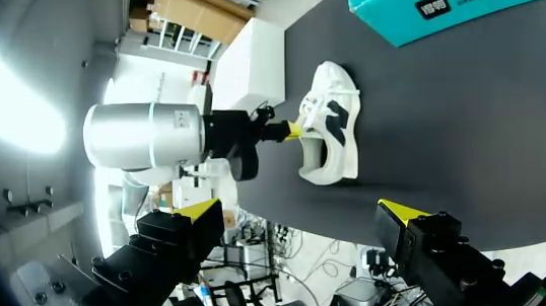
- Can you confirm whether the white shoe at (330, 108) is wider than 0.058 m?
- yes
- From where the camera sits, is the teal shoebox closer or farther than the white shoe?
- closer
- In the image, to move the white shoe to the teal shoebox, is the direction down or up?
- up
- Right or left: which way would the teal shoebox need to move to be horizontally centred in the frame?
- left
